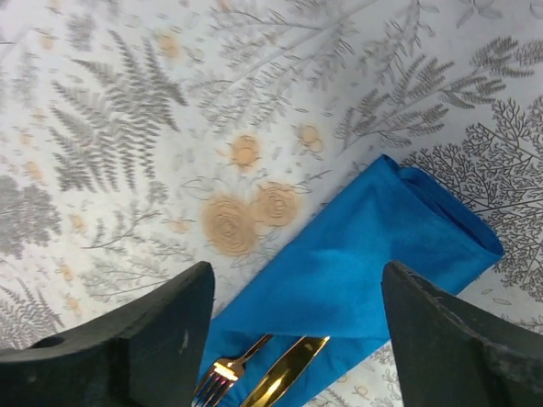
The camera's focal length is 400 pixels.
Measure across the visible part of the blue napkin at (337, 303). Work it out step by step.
Actual span ≈ 8.4 cm
Edges: (288, 243), (375, 349)
Span in pixels = √((375 − 288)² + (349 − 243)²) = 137 px
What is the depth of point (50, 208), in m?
0.344
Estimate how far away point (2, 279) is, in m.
0.416
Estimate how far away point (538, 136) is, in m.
0.186
